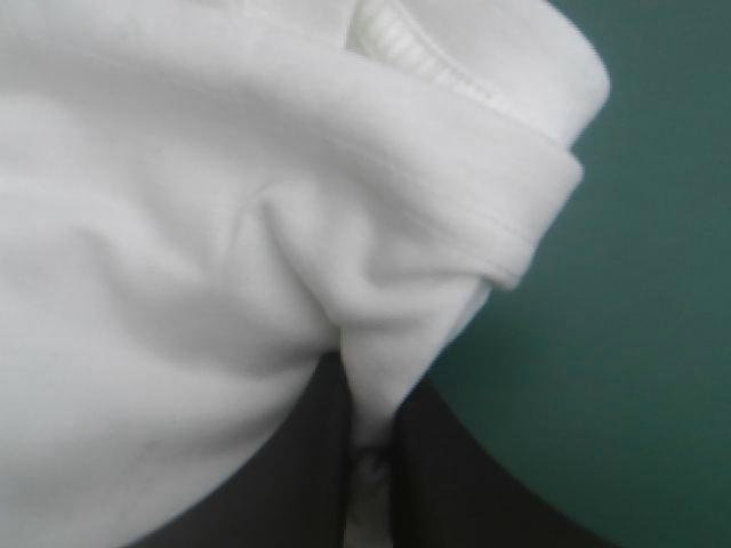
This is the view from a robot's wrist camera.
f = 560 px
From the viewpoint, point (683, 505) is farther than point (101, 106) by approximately 4.0 centimetres.
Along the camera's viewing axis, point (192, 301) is 12.3 centimetres out.
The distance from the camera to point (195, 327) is 12.3 centimetres.
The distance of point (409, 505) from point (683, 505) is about 13.7 centimetres.
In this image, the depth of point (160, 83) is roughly 12.7 centimetres.
